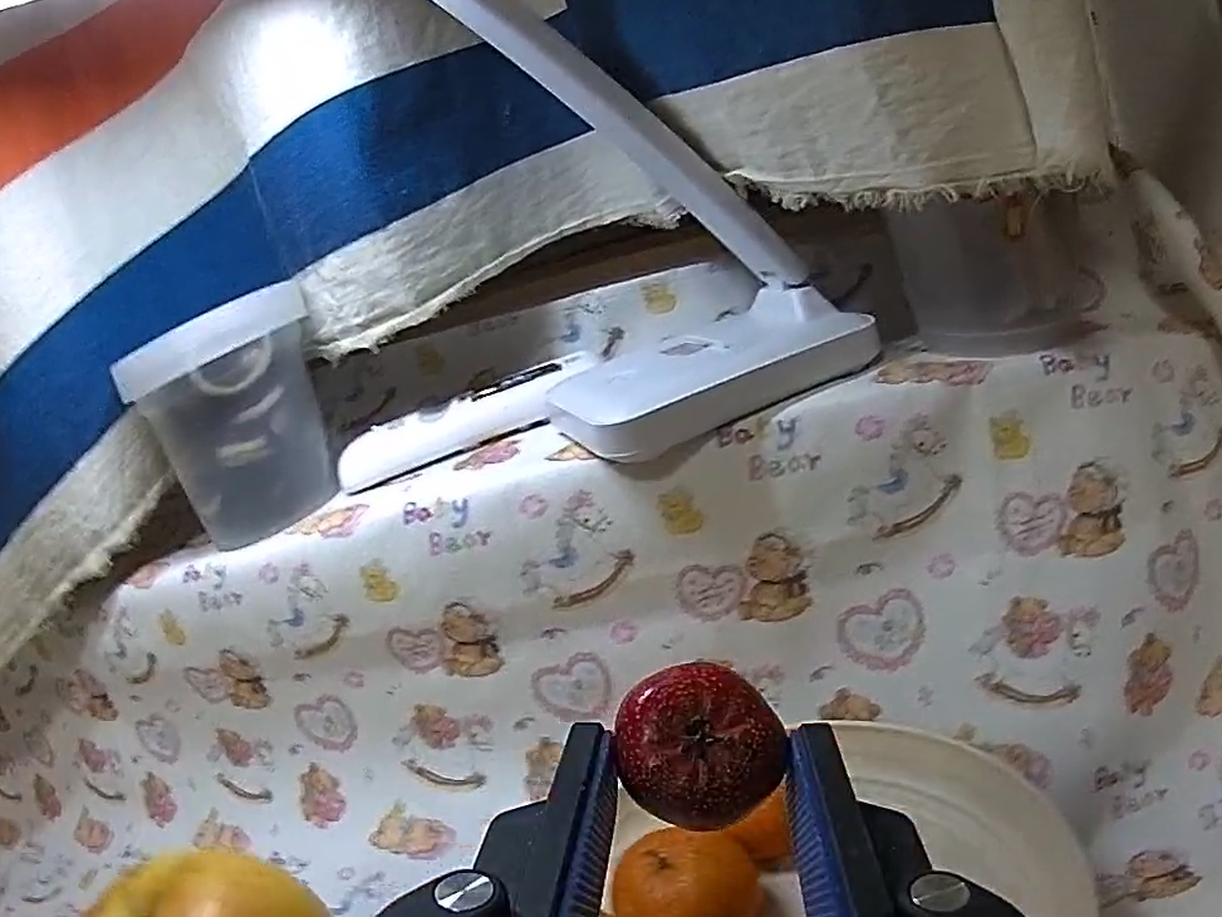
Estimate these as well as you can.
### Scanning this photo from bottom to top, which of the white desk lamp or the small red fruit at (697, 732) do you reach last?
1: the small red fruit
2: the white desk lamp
2

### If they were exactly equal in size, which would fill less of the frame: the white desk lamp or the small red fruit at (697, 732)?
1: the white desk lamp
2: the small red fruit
1

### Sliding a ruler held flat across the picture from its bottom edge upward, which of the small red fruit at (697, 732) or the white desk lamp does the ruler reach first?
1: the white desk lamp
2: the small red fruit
2

